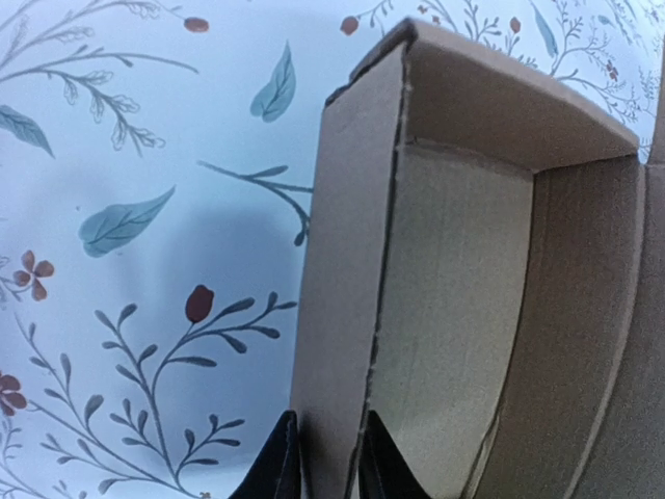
After a forward step of 0.08 meters, would the gripper's fingertips sit beyond the paper box at (483,296)? yes
Seen from the wrist camera, is moving the red flower at (26,278) toward the paper box at (483,296) a move to the right or to the left? right
